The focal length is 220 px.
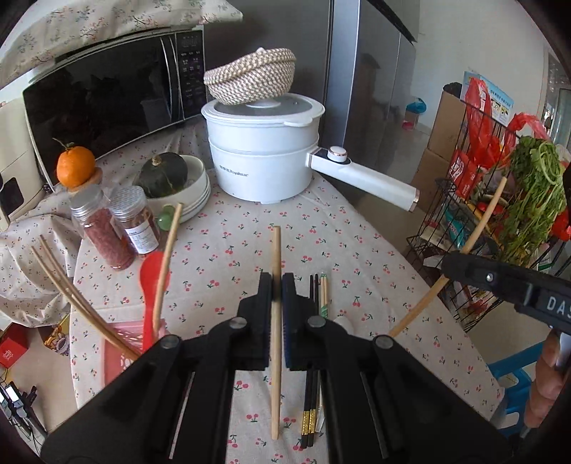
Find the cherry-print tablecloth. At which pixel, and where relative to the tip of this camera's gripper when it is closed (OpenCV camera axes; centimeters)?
[357,256], offset (13.7, 1.9, 21.9)

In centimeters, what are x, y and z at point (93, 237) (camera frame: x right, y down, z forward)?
(-27.2, 2.0, 24.3)

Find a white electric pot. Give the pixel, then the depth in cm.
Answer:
[264,160], 35.3 cm

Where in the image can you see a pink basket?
(117, 348)

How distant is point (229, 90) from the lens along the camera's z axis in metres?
0.318

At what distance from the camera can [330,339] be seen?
2.62 inches

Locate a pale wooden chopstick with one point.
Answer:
(275, 250)

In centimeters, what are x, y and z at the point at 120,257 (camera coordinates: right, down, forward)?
(-25.4, 5.4, 29.2)

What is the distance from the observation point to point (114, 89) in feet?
0.982

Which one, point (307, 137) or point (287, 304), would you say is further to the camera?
point (307, 137)

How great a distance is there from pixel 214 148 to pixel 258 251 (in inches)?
8.01

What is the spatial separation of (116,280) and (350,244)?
1.346ft

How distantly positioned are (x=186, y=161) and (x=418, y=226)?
96.0 centimetres

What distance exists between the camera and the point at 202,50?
390 mm

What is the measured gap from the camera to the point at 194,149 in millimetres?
586

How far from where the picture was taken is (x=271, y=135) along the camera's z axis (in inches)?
12.62

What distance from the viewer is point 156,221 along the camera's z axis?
305 mm

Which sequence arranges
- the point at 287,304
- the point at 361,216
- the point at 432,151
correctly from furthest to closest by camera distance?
1. the point at 432,151
2. the point at 361,216
3. the point at 287,304

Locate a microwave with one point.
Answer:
(100,107)

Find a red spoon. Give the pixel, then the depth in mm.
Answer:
[151,275], 152 mm

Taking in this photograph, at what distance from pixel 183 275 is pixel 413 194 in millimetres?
393

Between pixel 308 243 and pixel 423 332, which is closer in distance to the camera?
pixel 423 332

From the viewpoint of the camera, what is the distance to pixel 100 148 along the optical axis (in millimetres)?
351
